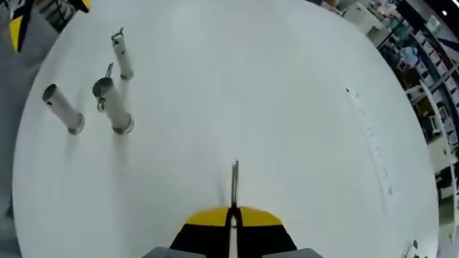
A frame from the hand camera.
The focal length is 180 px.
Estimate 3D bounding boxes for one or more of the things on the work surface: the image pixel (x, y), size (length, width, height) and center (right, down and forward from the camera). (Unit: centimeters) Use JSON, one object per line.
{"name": "white metal cylinder", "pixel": [122, 121], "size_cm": [2.0, 2.0, 6.5], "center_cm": [-10.3, -1.7, 13.5]}

